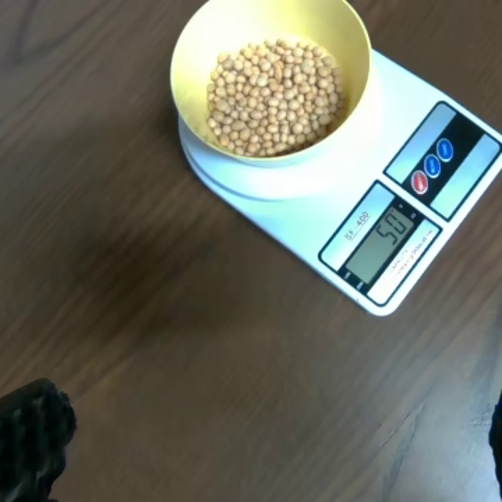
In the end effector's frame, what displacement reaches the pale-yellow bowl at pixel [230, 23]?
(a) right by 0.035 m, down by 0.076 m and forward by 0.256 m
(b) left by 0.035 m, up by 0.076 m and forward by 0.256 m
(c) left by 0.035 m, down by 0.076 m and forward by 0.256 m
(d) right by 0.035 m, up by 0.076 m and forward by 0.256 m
b
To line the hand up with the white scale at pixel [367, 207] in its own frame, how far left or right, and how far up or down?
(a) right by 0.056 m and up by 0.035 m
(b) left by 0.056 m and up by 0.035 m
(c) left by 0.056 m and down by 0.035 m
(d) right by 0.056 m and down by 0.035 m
d
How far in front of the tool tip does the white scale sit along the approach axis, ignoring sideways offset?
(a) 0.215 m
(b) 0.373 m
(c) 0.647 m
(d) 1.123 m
a
